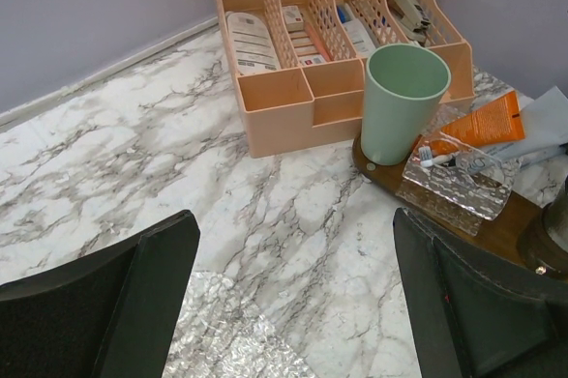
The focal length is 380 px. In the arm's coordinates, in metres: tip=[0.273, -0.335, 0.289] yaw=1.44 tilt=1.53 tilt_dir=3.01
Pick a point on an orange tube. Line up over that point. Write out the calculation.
Orange tube: at (495, 122)
Spot straight below the gripper: (290, 362)
Gap right in the picture ≈ 0.189 m
Gap up in the picture ≈ 0.178 m
Picture right, in the arm's axes = (cos(yaw), sin(yaw)) = (cos(1.44), sin(1.44)) = (0.130, 0.991)
Picture up, in the arm's axes = (-sin(yaw), cos(yaw)) = (-0.991, 0.130)
Move = gap right × picture right + gap up × picture up = 0.189 × (0.130, 0.991) + 0.178 × (-0.991, 0.130) = (-0.152, 0.210) m
Goal = tip + move = (0.273, -0.335) + (-0.152, 0.210) = (0.121, -0.125) m
Length of the move = √((-0.152)² + 0.210²) = 0.259 m
Lined up already (within 0.02 m)? 0.259 ≥ 0.02, so no
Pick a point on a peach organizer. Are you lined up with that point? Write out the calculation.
Peach organizer: at (297, 106)
Spot straight below the gripper: (290, 362)
Gap right in the picture ≈ 0.001 m
Gap up in the picture ≈ 0.254 m
Picture right, in the arm's axes = (cos(yaw), sin(yaw)) = (cos(1.44), sin(1.44)) = (0.130, 0.991)
Picture up, in the arm's axes = (-sin(yaw), cos(yaw)) = (-0.991, 0.130)
Move = gap right × picture right + gap up × picture up = 0.001 × (0.130, 0.991) + 0.254 × (-0.991, 0.130) = (-0.252, 0.034) m
Goal = tip + move = (0.273, -0.335) + (-0.252, 0.034) = (0.021, -0.301) m
Length of the move = √((-0.252)² + 0.034²) = 0.254 m
Lined up (within 0.02 m)? 0.254 ≥ 0.02, so no
